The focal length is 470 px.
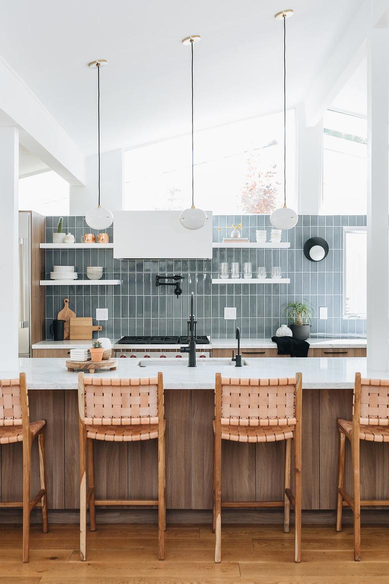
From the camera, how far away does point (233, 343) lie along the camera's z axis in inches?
192

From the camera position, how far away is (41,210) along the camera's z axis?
563cm

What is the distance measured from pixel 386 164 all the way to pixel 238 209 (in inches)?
100

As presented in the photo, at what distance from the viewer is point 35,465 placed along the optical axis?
2840 millimetres

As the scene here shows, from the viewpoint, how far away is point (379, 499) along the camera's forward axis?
2.81 metres

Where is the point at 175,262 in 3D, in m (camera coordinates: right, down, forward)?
(-0.22, -0.34, 5.46)

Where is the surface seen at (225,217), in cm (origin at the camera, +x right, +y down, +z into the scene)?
(36, -85, 542)

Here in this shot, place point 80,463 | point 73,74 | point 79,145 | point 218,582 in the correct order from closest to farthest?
point 218,582 < point 80,463 < point 73,74 < point 79,145

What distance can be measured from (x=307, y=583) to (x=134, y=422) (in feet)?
3.71

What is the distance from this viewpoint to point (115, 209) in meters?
5.52

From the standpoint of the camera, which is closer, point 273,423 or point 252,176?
point 273,423

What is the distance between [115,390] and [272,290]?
3.36 m

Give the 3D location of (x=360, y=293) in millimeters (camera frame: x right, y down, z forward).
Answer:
(1926, 20, 5496)

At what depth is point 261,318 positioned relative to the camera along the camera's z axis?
5465 mm

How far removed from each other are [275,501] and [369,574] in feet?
1.91

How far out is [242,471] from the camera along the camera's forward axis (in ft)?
9.30

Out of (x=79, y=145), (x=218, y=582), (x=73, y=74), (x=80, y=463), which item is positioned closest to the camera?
(x=218, y=582)

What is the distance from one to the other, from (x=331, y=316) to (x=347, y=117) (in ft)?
7.54

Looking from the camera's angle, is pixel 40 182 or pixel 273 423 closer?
pixel 273 423

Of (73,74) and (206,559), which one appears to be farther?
(73,74)

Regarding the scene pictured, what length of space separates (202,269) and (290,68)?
88.8 inches

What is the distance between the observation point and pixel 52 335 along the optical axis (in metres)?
5.35

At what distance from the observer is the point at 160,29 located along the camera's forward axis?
119 inches
